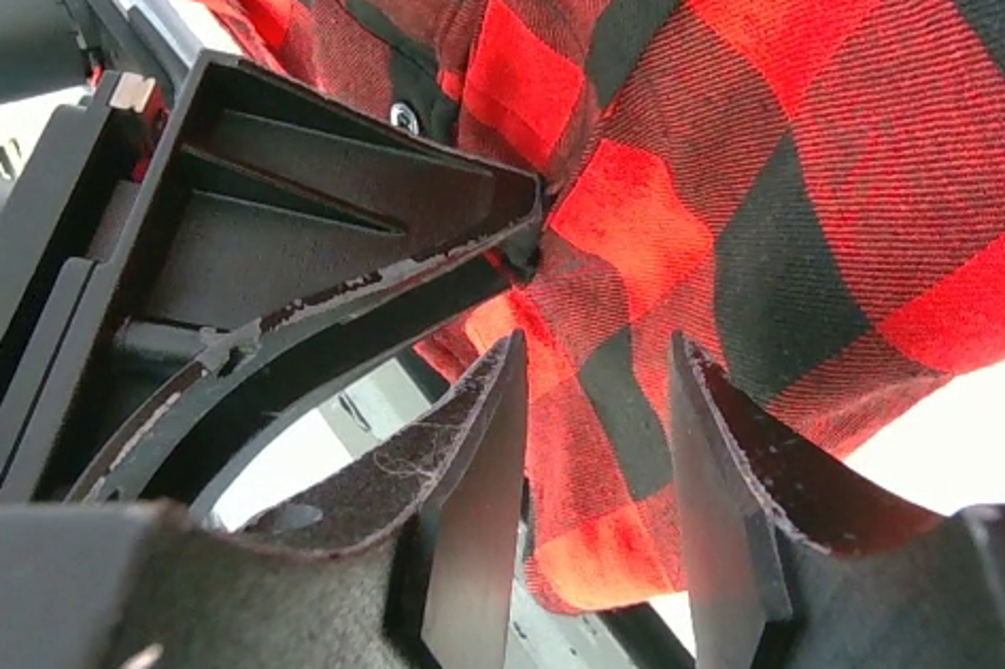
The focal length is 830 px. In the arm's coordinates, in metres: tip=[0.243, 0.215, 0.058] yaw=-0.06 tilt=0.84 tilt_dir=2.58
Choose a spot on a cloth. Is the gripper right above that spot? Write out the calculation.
Cloth: pixel (878, 39)
Going straight down, the gripper lands at: (708, 289)
Error right in the image ≈ 0.031 m
Error up in the image ≈ 0.058 m
Image right, in the arm's axes = (cos(yaw), sin(yaw)) = (cos(-0.06), sin(-0.06)) = (0.998, -0.060)
Image up, in the arm's axes = (-sin(yaw), cos(yaw)) = (0.060, 0.998)
Move = error right × image right + error up × image up = 0.031 × (0.998, -0.060) + 0.058 × (0.060, 0.998) = (0.034, 0.056) m
New position = tip + move = (0.243, 0.215) + (0.034, 0.056) = (0.277, 0.271) m
Distance to move = √(0.034² + 0.056²) = 0.066 m
Lined up (within 0.02 m)? 0.066 ≥ 0.02, so no
